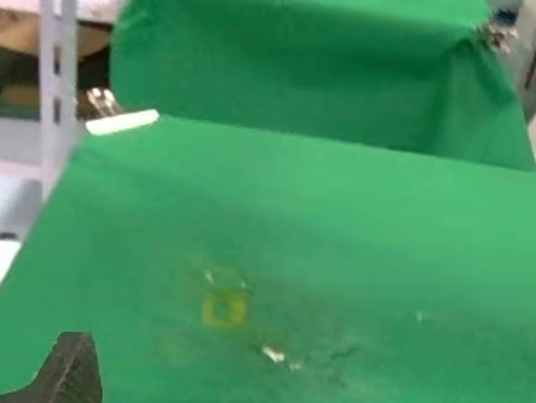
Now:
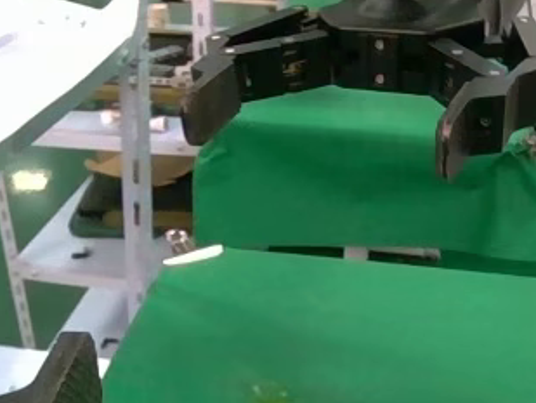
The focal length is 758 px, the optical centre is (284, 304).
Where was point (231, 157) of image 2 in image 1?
[157, 23]
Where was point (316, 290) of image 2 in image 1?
[272, 169]
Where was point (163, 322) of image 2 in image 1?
[89, 196]
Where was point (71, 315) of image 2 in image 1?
out of view
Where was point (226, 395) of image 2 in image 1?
[173, 283]
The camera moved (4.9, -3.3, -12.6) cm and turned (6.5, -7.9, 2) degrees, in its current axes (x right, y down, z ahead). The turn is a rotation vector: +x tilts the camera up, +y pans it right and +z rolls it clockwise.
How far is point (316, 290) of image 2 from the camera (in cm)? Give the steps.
Match in image 1: (272, 169)
Lens distortion: small
Corrected for the turn = (272, 169) rotated by (-6.5, 7.9, -2) degrees = (373, 254)
Parallax in x = 373 - 316 = 57 px
Pixels from centre = 373 - 284 = 89 px
Depth = (focal length * move right - pixels from centre * move ahead) / parallax = (758 * 4.9 - 89 * (-12.6)) / 57 = (3714.2 - (-1121.4)) / 57 = 4835.6 / 57 = 84.8 cm
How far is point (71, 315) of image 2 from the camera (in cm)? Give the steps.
Match in image 1: out of view, so can't triangulate
Depth: about 209.5 cm
